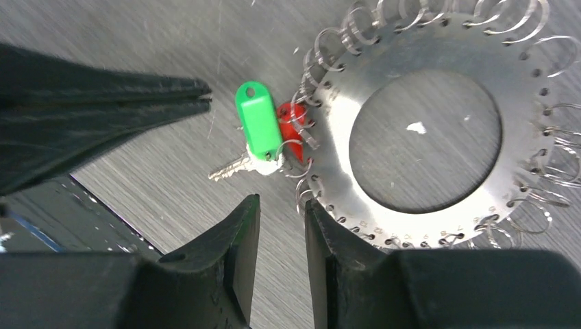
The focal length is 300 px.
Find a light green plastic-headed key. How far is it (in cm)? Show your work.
Position in the image: (255, 105)
Edges: (248, 82), (270, 160)
Apparent size = √((270 − 248)² + (160 − 82)²) = 81 px
Actual size ≈ 4.8 cm
Depth = focal length × actual size / apparent size = 300 × 4.8 / 81 = 17.8 cm
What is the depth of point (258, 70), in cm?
17.3
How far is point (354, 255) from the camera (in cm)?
7.6
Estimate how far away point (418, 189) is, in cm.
18.3
